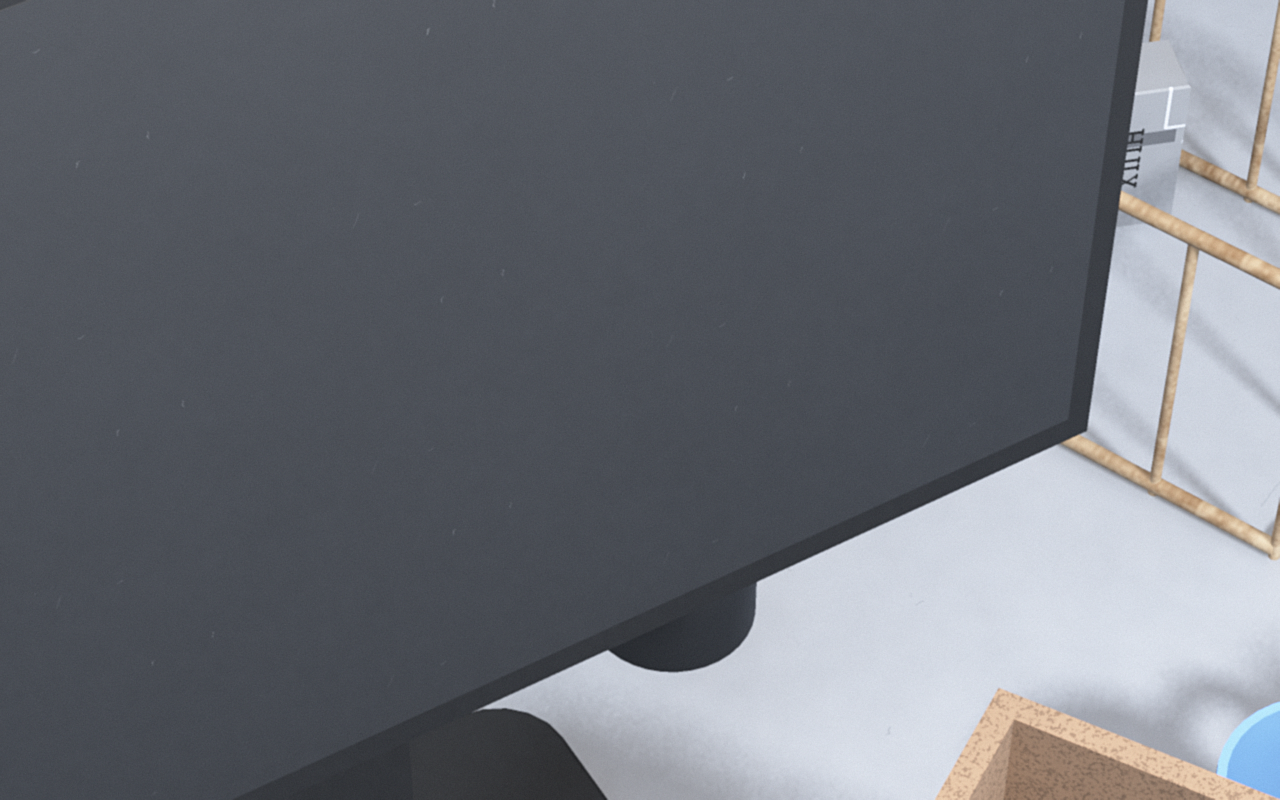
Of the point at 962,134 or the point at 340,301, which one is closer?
the point at 340,301

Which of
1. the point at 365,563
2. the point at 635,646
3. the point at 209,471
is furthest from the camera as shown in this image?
the point at 635,646

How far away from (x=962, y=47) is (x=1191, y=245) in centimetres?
25.6

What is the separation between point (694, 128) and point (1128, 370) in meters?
0.445

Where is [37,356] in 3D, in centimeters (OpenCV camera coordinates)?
(-14.6, -1.1, 87.1)

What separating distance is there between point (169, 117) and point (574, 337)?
6.69 inches

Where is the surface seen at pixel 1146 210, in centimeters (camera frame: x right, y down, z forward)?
(17.2, -6.4, 122.1)

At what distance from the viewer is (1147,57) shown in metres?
1.366

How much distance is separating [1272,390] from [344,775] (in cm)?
44.0

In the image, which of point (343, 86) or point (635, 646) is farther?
point (635, 646)

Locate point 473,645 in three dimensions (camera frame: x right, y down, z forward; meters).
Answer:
(-0.048, 0.071, 1.045)

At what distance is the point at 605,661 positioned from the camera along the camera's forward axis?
4.122 ft

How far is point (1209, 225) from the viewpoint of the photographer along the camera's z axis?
4.612 feet

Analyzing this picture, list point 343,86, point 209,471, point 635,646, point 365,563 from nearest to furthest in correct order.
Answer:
point 343,86 → point 209,471 → point 365,563 → point 635,646

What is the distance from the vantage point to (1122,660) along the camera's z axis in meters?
1.258

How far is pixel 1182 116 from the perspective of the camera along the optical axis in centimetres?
136.6

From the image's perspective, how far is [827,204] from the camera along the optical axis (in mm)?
997

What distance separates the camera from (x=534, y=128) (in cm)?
91.2

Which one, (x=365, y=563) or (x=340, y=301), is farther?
(x=365, y=563)

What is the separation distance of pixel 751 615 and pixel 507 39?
1.365 ft

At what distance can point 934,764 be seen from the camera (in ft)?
4.024

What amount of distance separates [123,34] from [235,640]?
0.224 m

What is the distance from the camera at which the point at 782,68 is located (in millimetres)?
948
